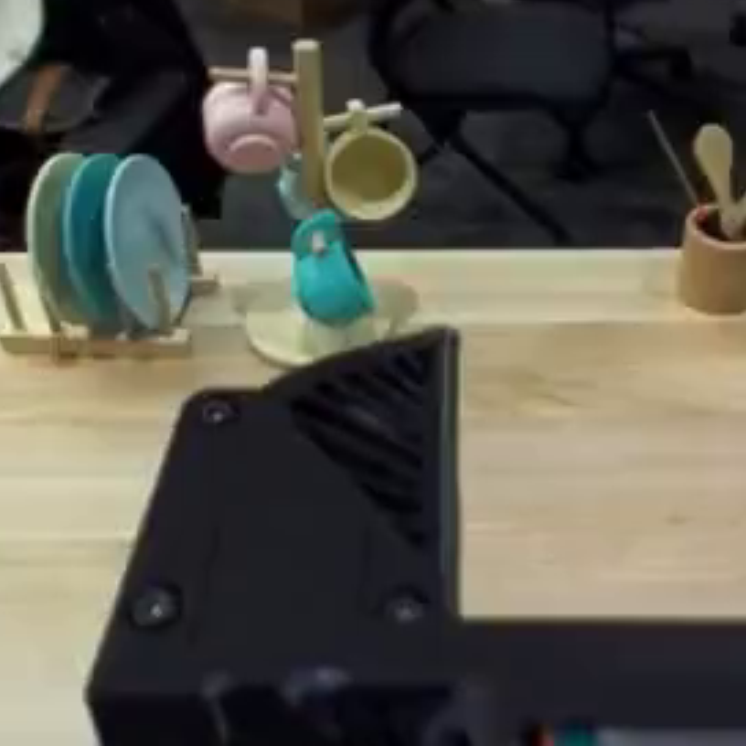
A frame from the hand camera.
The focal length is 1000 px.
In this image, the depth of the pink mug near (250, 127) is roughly 23 inches.
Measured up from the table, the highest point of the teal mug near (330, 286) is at 4 inches.
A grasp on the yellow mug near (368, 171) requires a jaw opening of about 2 inches.
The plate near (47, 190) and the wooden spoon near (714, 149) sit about 18 inches from each other.
